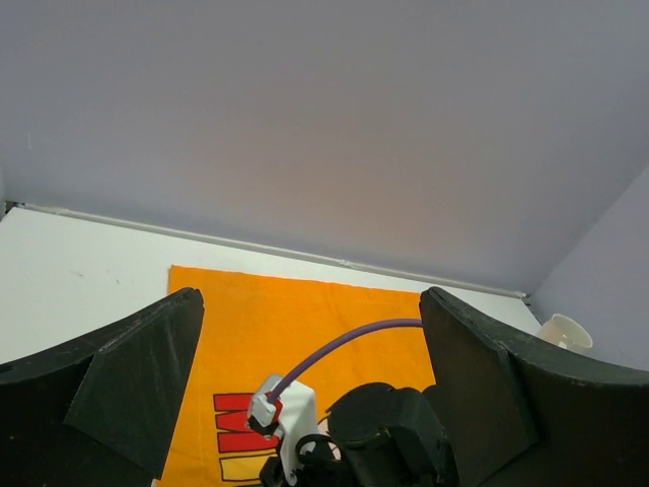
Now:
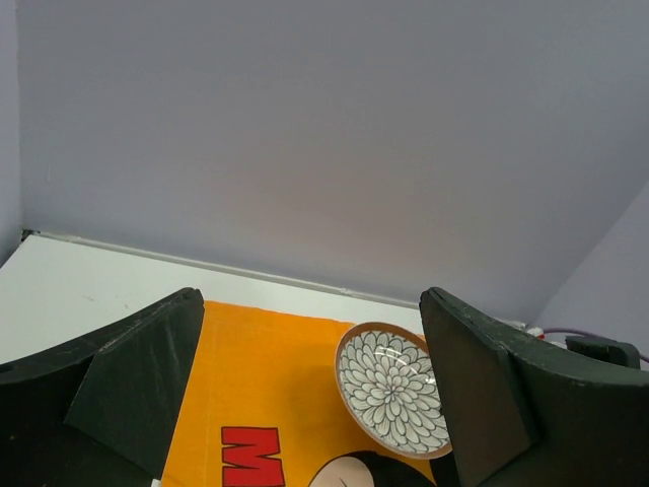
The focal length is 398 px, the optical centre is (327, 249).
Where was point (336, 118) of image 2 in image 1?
[334, 79]
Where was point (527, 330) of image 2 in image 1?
[527, 300]
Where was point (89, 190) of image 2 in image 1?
[74, 159]
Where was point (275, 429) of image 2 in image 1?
hidden
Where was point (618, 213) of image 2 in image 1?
[628, 181]
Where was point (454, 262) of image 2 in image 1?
[457, 232]
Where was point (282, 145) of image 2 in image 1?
[277, 110]
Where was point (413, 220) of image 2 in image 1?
[415, 189]
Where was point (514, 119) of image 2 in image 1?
[525, 80]
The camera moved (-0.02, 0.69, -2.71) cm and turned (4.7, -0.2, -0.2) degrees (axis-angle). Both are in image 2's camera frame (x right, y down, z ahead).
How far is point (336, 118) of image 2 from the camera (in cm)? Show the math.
Same point in image 1: (334, 79)
Lens distortion: small
Without the rotation = (334, 79) rotated by (-4.7, 0.2, 0.2) degrees = (336, 116)
Shift in y = 116 − 118 = -2 px, too small to triangulate
Estimated depth ≈ 67.1 cm
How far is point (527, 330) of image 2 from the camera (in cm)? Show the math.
Same point in image 1: (527, 300)
Lens distortion: small
Without the rotation = (527, 300) rotated by (-4.7, 0.2, 0.2) degrees = (531, 334)
Shift in x = 531 − 527 = 4 px, too small to triangulate
Estimated depth ≈ 105.9 cm
